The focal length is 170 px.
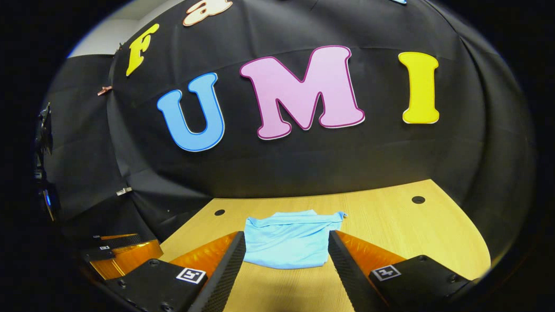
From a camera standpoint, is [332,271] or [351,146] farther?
[351,146]

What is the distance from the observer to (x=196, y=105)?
21.79 inches

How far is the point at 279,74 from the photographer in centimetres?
47.3

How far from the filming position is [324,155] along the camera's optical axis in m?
0.578

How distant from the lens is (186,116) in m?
0.578

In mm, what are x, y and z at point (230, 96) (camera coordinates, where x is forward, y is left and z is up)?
(528, 160, 231)

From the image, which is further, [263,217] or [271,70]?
[263,217]

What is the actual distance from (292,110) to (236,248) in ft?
1.594

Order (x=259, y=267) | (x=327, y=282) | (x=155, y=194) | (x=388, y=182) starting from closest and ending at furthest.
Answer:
(x=327, y=282) → (x=259, y=267) → (x=388, y=182) → (x=155, y=194)

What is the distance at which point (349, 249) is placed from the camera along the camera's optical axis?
0.325 ft

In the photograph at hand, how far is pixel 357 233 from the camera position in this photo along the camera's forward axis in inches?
15.95

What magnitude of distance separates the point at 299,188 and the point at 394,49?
70.8 cm

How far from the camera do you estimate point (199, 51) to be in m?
0.460

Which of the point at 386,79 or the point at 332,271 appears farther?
the point at 386,79

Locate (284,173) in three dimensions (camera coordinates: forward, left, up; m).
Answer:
(0.644, -0.025, -0.077)

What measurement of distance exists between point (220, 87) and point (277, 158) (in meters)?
0.355

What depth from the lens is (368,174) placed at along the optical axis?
577 millimetres

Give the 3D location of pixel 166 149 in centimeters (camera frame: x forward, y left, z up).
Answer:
(66.2, 51.2, 3.4)

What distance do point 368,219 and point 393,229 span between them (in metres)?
0.097

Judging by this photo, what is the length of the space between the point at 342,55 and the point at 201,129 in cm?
58.0

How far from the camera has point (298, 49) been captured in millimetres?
430

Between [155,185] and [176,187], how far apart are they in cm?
12.9

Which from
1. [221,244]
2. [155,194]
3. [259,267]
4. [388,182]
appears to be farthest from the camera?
[155,194]
